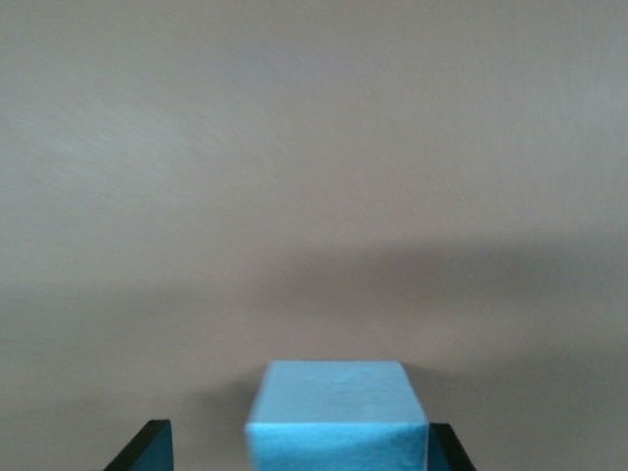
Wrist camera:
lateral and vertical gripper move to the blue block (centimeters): right by 1.2, up by 1.0
